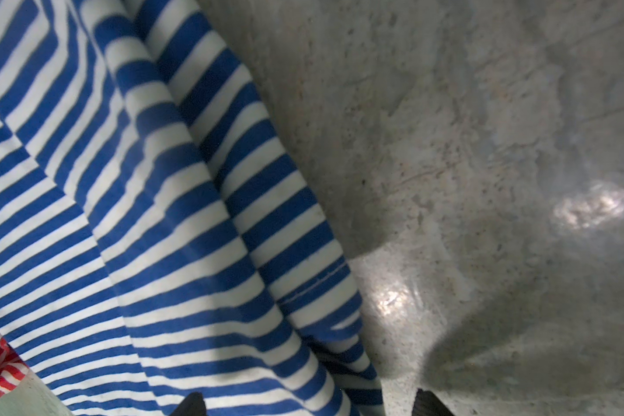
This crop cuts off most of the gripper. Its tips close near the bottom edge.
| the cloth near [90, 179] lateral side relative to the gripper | left |
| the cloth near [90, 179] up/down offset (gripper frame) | up 2.4 in |
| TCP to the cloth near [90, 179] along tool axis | 1.3 in |
